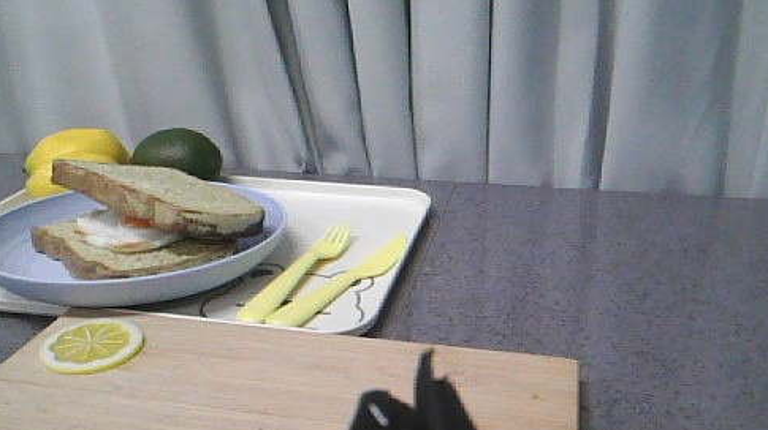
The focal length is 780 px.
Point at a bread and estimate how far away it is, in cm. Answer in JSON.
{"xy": [187, 204], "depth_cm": 54.8}
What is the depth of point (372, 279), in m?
0.576
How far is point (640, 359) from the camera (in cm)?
48.4
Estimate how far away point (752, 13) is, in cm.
67.2
